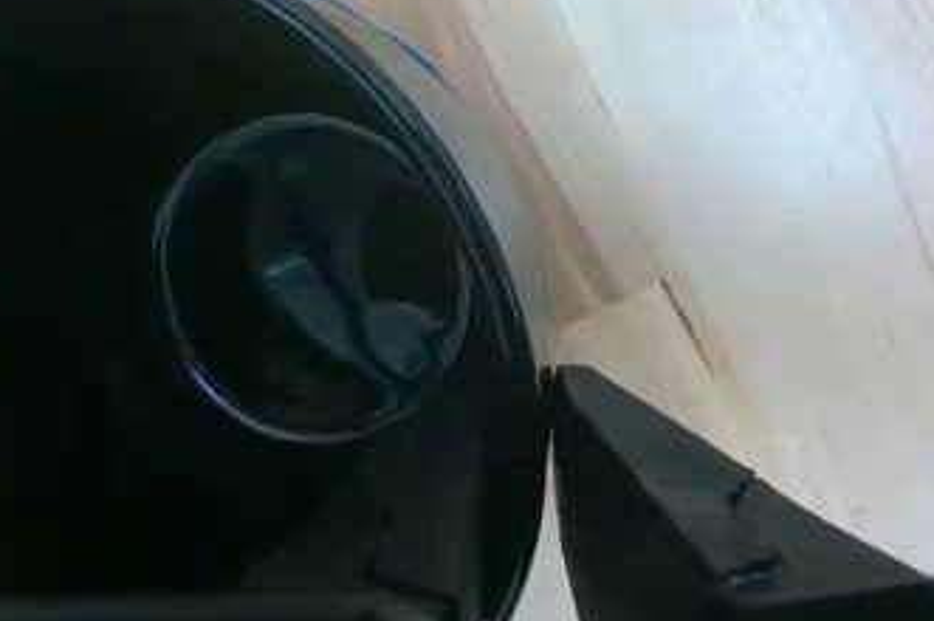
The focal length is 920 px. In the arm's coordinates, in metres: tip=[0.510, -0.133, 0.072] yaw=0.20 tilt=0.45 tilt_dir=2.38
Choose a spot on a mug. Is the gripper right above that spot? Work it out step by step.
Mug: pixel (86, 266)
Going straight down, the gripper lands at: (580, 336)
Offset right in the image ≈ -0.084 m
Offset up in the image ≈ 0.014 m
Image right, in the arm's axes = (cos(yaw), sin(yaw)) = (cos(0.20), sin(0.20)) = (0.980, 0.199)
Image up, in the arm's axes = (-sin(yaw), cos(yaw)) = (-0.199, 0.980)
Move = offset right * image right + offset up * image up = -0.084 * (0.980, 0.199) + 0.014 * (-0.199, 0.980) = (-0.085, -0.003) m
New position = tip + move = (0.510, -0.133) + (-0.085, -0.003) = (0.425, -0.136) m
Distance to move = sqrt((-0.085)^2 + (-0.003)^2) = 0.085 m
Lined up (within 0.02 m)? 0.085 >= 0.02, so no
